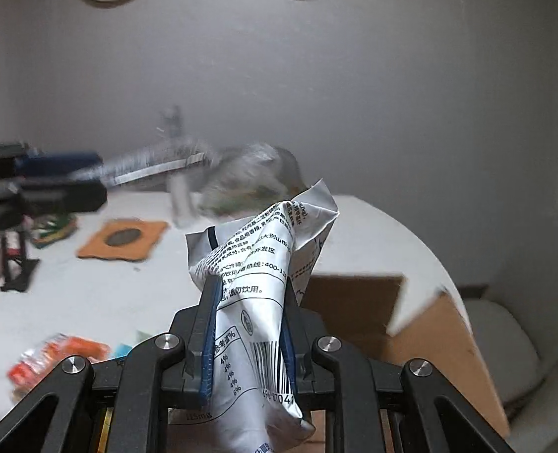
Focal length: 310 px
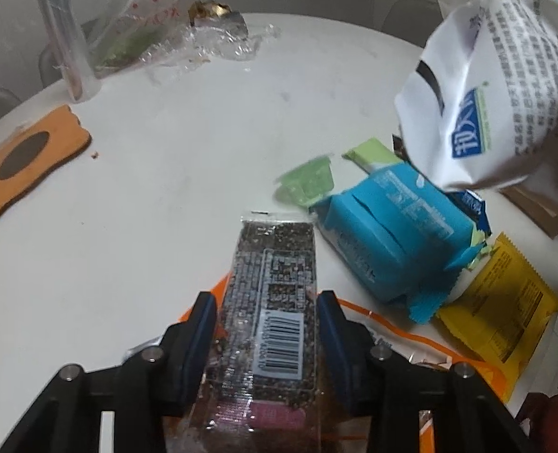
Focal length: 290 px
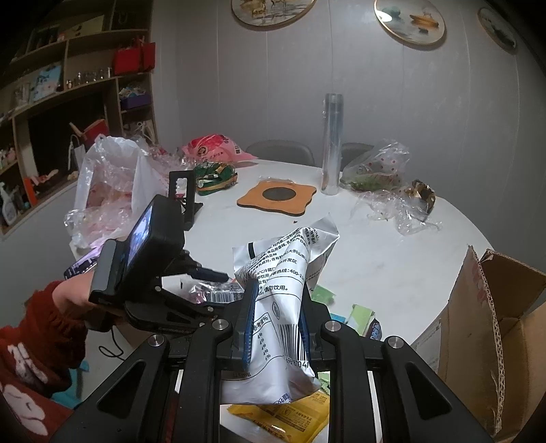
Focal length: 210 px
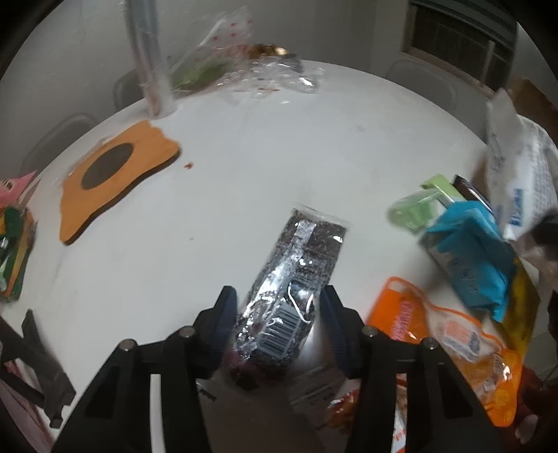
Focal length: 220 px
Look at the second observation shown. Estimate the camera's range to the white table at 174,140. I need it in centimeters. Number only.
26.1
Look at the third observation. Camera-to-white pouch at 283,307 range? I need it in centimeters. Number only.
9.6
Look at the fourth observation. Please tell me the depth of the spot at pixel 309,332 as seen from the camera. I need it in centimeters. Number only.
11.5
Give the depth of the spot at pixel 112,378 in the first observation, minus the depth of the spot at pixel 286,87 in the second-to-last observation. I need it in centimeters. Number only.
-95.4
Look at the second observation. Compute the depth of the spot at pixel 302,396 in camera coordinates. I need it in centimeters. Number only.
9.7
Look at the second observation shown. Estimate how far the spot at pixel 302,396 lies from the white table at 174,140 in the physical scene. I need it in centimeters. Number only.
24.8
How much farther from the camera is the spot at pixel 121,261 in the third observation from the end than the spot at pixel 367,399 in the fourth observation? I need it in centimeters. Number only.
13.5
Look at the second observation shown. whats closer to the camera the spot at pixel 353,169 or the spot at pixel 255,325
spot at pixel 255,325
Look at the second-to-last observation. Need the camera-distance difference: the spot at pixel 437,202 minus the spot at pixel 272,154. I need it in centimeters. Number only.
-45.4
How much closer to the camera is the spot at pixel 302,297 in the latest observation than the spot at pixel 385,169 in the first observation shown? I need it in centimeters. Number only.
116.8
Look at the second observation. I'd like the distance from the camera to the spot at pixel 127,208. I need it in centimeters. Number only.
20.9
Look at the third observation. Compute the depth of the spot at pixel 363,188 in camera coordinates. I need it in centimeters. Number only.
59.2
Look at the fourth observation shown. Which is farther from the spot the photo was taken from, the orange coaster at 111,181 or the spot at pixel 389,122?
spot at pixel 389,122
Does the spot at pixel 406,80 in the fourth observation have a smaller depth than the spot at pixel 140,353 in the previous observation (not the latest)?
no
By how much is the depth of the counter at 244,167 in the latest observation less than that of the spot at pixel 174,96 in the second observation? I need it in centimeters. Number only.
12.2
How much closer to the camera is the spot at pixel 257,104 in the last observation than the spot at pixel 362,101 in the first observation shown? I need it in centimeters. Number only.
88.0
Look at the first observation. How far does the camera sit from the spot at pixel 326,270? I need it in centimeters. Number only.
57.2
